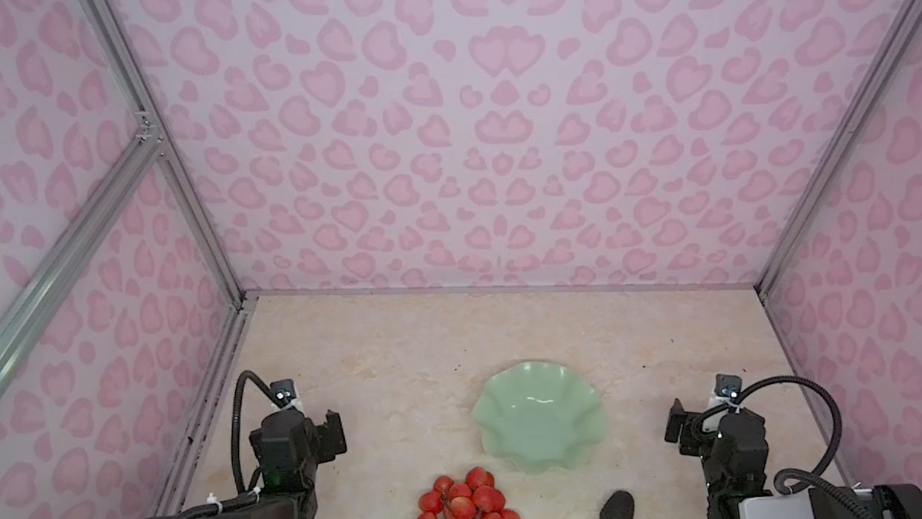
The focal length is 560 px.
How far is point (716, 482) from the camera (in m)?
0.764
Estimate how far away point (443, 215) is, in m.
1.128
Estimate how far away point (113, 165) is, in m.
0.866
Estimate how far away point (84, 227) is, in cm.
77.1
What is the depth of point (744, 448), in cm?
70.6
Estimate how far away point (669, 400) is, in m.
1.046
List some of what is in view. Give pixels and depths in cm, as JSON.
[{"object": "aluminium frame diagonal bar", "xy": [144, 142], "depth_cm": 91.4}]
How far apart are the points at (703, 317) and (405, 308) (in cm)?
64.7
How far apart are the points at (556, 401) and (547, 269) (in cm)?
34.1
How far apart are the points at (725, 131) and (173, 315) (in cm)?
106.5
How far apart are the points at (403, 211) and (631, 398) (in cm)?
57.7
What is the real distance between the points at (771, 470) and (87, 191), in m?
1.177
